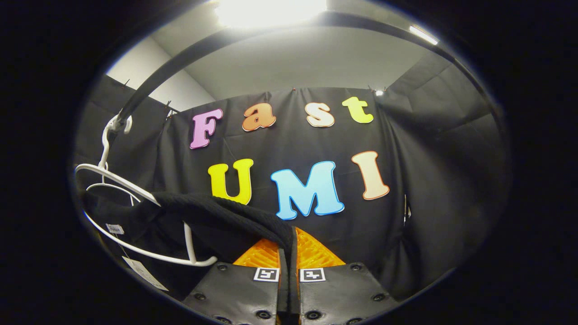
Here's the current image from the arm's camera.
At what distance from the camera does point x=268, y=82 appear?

The photo places point x=268, y=82 at a depth of 209.1cm.

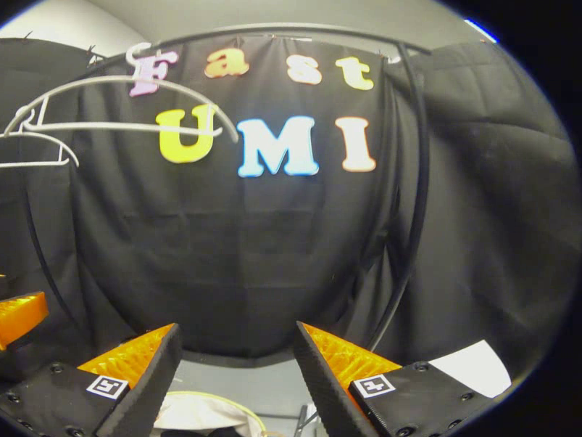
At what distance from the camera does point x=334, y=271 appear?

The photo places point x=334, y=271 at a depth of 111.2cm.

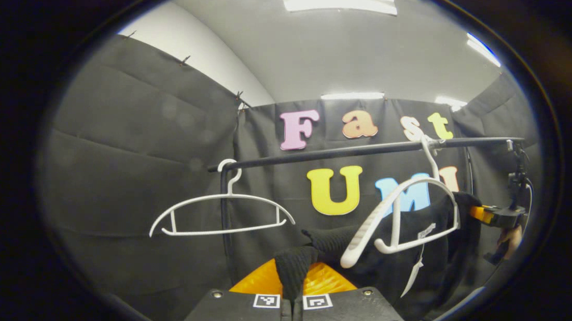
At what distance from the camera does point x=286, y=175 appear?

The photo places point x=286, y=175 at a depth of 105.8cm.

